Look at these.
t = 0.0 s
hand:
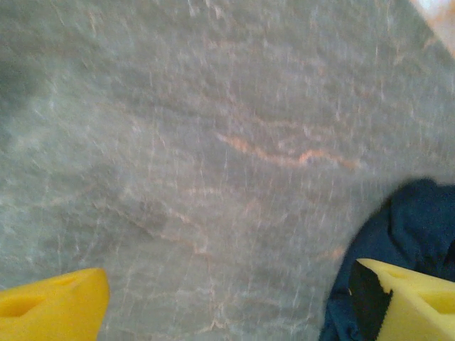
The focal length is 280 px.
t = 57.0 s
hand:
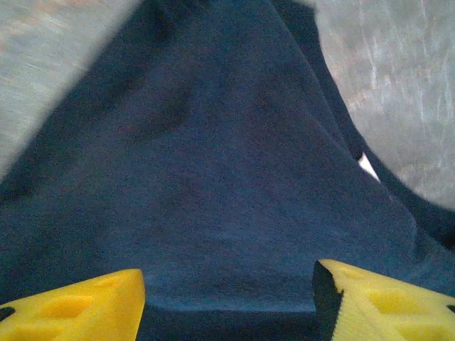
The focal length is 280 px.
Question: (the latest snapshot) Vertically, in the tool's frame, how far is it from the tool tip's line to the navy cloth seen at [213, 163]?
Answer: up by 1.8 cm

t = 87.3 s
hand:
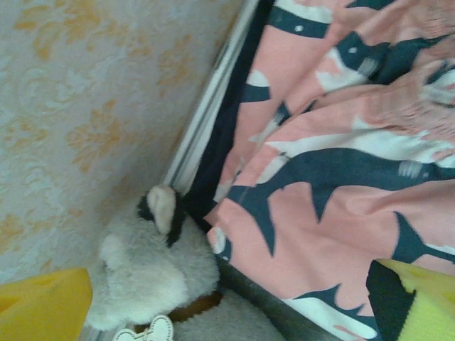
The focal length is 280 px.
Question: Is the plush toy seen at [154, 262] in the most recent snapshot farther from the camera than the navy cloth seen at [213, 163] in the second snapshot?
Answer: yes

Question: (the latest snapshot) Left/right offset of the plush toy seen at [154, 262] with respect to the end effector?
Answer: left by 5.5 cm

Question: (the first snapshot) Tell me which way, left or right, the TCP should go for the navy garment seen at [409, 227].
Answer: right

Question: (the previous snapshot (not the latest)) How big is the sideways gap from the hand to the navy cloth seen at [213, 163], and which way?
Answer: left by 0.7 cm

